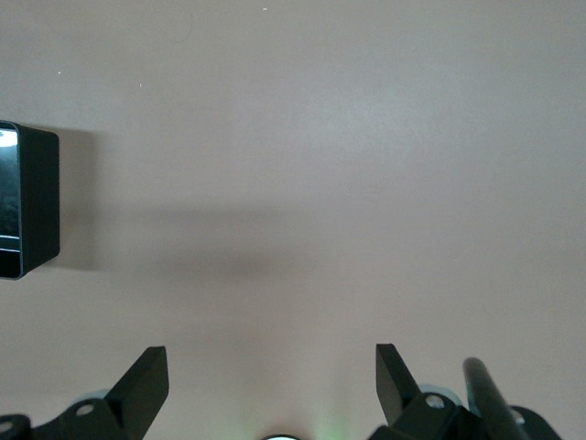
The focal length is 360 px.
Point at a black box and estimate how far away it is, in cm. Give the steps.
Location: (29, 150)
Endpoints: (29, 127), (29, 270)
Apparent span = 270 - 127 = 143 px
True span ≈ 22.3 cm
Depth = focal length × true span / apparent span = 360 × 22.3 / 143 = 56.1 cm
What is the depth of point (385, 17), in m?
0.568
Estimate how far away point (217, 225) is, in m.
0.636
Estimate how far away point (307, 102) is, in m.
0.594
